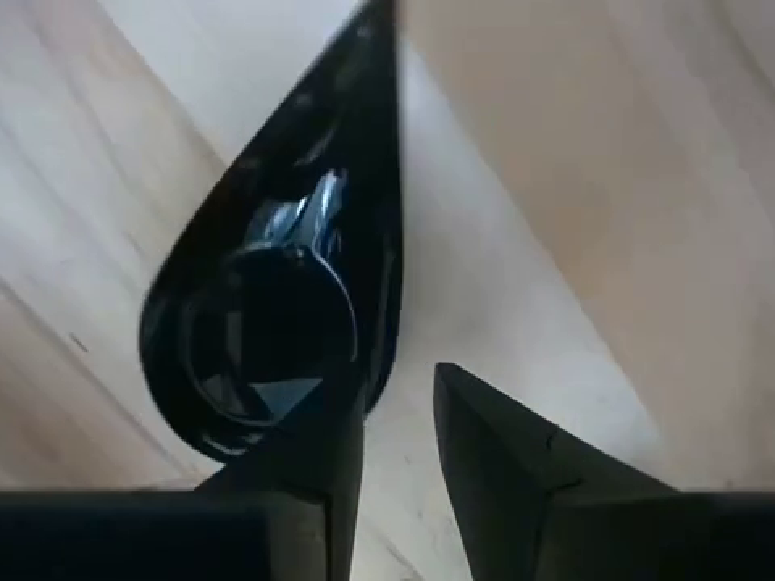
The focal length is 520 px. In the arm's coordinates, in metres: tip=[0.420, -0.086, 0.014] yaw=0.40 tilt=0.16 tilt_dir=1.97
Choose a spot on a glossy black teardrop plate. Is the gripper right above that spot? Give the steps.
Glossy black teardrop plate: at (276, 323)
Spot straight below the gripper: (395, 365)
Gap right in the picture ~ -0.027 m
Gap up in the picture ~ 0.010 m
Picture right, in the arm's axes = (cos(yaw), sin(yaw)) = (cos(0.40), sin(0.40)) = (0.921, 0.389)
Picture up, in the arm's axes = (-sin(yaw), cos(yaw)) = (-0.389, 0.921)
Move = gap right * picture right + gap up * picture up = -0.027 * (0.921, 0.389) + 0.010 * (-0.389, 0.921) = (-0.029, -0.001) m
Target = tip + move = (0.420, -0.086) + (-0.029, -0.001) = (0.391, -0.087) m
Length of the move = sqrt((-0.029)**2 + (-0.001)**2) = 0.029 m
Lined up (within 0.02 m)? 0.029 >= 0.02, so no
